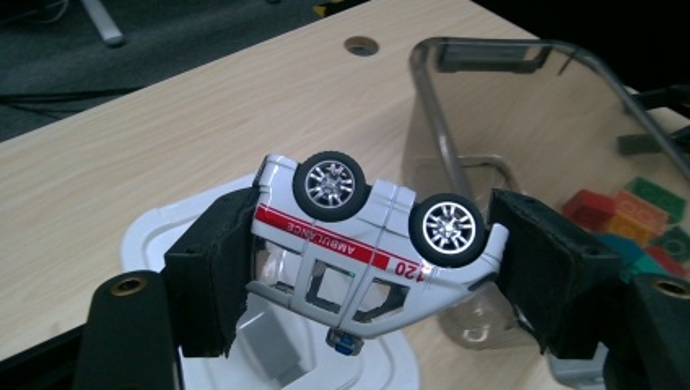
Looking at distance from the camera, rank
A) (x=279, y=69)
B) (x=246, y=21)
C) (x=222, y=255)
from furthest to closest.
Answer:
(x=246, y=21)
(x=279, y=69)
(x=222, y=255)

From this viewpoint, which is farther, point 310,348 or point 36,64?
point 36,64

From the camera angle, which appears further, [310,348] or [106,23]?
[106,23]

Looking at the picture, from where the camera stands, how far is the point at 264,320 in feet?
0.874

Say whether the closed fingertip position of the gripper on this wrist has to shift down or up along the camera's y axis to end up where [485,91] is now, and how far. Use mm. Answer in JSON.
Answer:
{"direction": "up", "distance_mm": 104}

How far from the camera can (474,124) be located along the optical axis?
36.2 cm

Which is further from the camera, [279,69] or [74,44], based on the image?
[74,44]

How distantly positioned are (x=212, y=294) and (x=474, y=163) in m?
0.360

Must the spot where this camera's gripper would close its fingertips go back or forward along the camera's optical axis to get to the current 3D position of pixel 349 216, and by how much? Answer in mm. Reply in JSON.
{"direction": "back", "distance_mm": 29}

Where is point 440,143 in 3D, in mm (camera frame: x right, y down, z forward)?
(59, -32, 220)

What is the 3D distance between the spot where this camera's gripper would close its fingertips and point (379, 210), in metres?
0.028

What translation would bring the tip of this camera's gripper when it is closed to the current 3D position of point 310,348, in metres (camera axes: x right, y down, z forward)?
(-0.035, 0.106, 0.146)

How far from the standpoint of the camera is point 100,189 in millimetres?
328

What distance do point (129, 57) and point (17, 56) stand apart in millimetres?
397

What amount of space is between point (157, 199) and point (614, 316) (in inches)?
13.61

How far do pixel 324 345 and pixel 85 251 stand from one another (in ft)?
0.704

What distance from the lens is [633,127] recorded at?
255 millimetres

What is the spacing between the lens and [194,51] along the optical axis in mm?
1445

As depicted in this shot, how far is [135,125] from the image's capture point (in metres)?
0.376

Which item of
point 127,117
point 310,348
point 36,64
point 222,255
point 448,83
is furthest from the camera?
point 36,64

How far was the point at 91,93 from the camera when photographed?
4.104 ft

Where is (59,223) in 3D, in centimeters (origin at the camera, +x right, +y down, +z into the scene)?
(-24.9, 2.5, 30.5)

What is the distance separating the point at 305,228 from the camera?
8.6 centimetres

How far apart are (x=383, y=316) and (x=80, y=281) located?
295 mm

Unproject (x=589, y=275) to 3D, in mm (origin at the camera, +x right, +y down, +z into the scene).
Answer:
(46, 15, 66)

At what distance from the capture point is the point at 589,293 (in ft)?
0.219
